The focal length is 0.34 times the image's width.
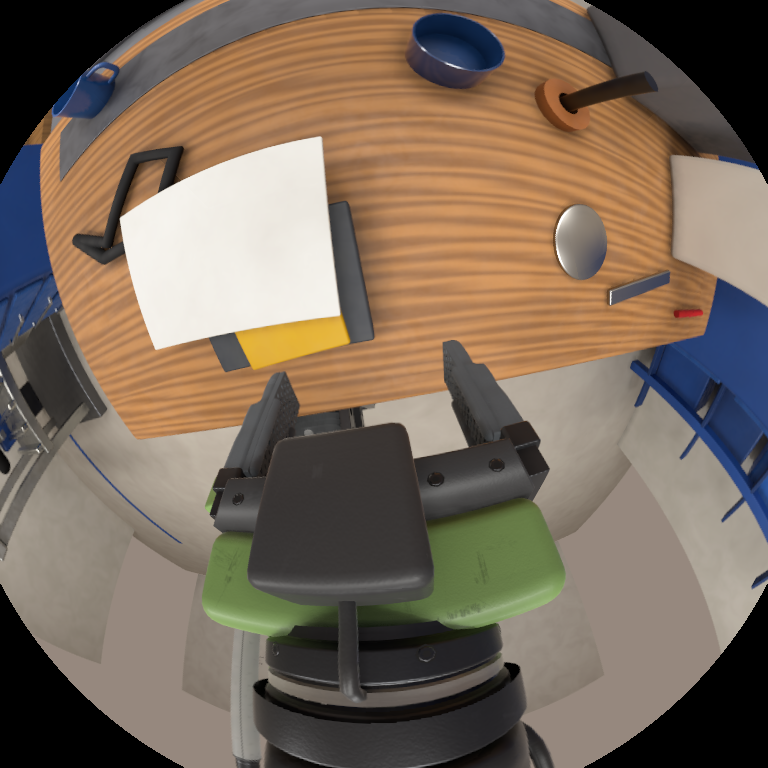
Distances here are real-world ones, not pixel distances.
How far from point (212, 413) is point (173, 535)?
15.125 feet

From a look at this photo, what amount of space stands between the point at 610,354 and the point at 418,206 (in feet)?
1.634

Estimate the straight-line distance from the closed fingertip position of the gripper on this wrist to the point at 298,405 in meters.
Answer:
0.048

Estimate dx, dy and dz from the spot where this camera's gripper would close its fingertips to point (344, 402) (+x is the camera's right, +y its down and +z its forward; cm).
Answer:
(-5.4, 3.6, 26.6)

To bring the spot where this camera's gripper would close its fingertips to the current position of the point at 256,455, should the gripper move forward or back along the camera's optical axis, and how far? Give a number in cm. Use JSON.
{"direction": "back", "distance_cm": 6.0}

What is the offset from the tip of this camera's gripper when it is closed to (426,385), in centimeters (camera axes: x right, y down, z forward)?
(7.9, 0.8, 26.0)

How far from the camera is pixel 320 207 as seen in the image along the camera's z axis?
210 millimetres

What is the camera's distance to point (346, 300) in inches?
11.25

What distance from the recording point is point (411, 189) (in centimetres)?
25.3

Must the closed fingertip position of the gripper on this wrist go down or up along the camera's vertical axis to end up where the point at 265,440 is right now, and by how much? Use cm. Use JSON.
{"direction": "down", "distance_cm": 3.1}

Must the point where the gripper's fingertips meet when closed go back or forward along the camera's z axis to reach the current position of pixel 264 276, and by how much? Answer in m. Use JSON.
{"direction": "forward", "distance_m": 0.085}

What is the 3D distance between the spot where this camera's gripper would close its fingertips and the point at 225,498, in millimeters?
107

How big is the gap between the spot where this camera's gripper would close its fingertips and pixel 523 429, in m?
0.099

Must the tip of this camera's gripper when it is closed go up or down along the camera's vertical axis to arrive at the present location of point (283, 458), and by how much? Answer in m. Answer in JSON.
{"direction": "down", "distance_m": 0.021}

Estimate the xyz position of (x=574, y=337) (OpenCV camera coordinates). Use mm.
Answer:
(350, -85, 385)

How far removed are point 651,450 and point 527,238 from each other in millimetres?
3005

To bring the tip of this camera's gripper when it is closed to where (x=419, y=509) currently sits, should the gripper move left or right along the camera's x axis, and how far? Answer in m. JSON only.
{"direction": "right", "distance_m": 0.017}

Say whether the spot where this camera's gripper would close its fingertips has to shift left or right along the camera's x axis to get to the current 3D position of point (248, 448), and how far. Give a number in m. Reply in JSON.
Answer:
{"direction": "left", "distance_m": 0.048}

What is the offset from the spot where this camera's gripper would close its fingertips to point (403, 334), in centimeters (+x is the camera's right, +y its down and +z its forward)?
(3.8, -6.5, 20.7)

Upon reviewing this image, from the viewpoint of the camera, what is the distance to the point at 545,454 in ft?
6.532
